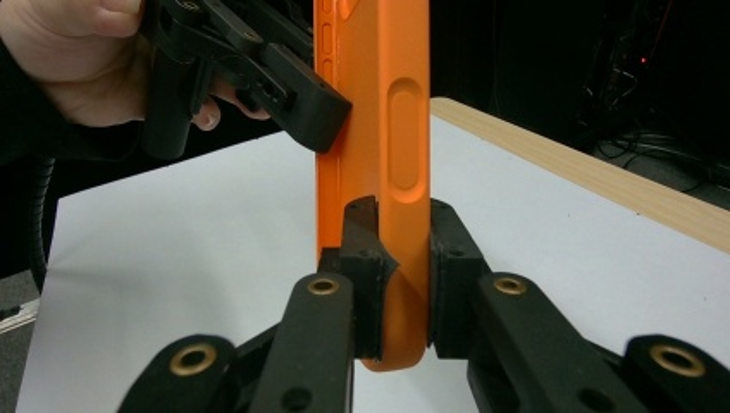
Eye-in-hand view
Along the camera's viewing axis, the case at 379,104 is 79 mm out.
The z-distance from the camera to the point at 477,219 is 358 mm.
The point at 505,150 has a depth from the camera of 460 mm.
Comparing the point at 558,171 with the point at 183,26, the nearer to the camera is the point at 183,26.
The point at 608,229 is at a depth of 329 mm.
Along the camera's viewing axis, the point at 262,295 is 305 mm out.
